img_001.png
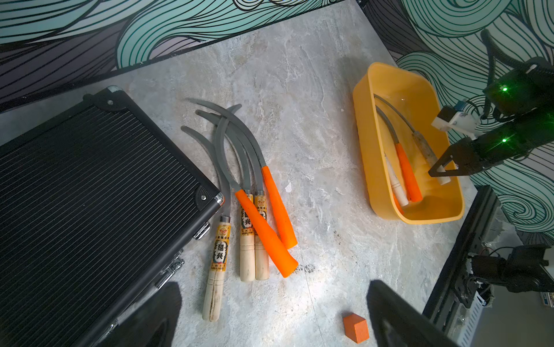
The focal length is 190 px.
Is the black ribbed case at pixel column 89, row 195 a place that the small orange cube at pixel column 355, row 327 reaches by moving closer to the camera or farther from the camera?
Closer.
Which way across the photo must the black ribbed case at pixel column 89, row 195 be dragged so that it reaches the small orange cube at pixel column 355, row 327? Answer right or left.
Right.
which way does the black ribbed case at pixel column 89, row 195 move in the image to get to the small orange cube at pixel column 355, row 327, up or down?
Down.
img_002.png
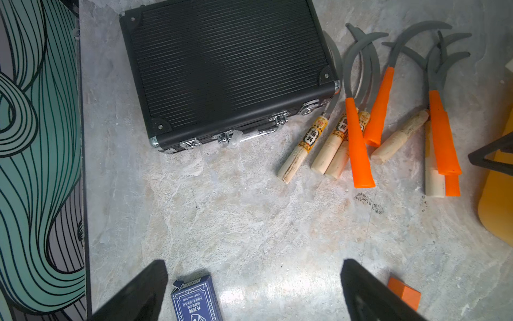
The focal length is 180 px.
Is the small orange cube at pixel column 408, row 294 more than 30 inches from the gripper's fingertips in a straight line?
No.
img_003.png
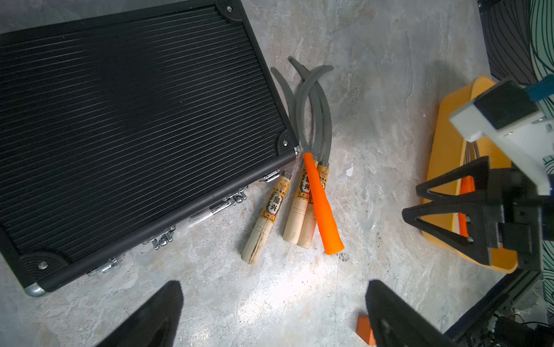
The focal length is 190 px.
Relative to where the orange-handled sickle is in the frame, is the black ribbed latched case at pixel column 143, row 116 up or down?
Up.
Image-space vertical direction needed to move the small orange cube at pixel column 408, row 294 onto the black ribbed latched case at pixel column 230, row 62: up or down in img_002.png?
Up.
